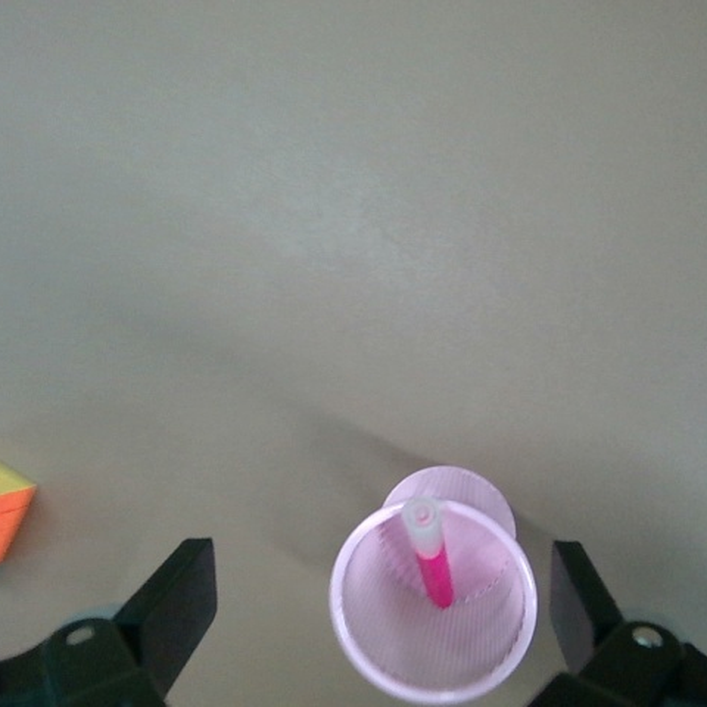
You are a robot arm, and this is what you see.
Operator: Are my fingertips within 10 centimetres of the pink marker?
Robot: Yes
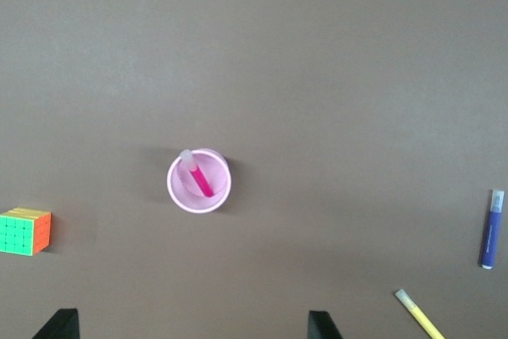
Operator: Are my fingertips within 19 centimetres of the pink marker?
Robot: No
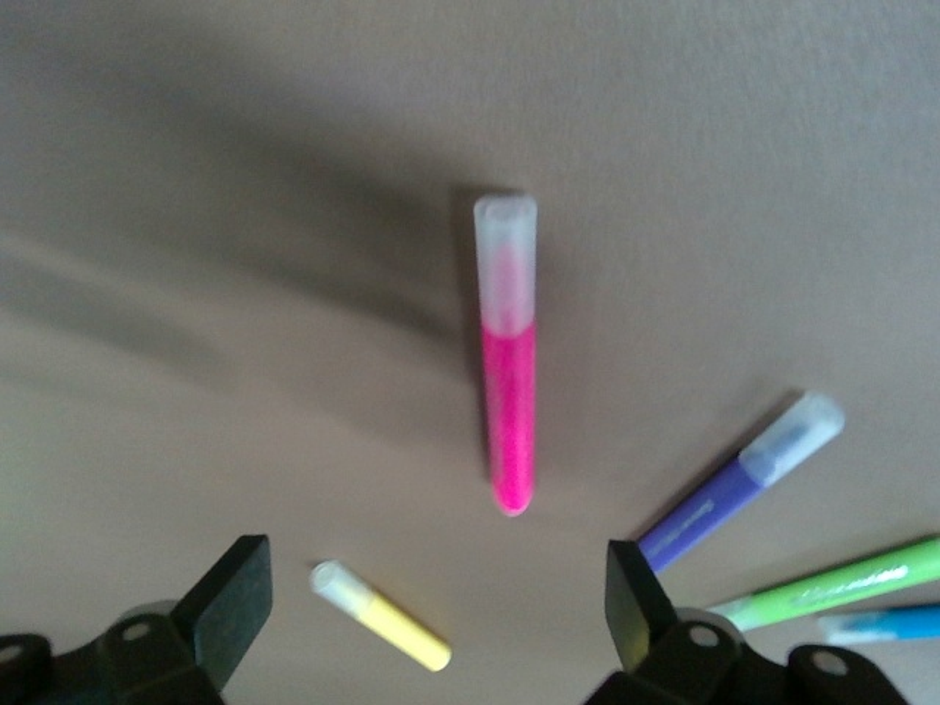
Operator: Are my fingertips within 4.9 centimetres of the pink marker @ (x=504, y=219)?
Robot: No
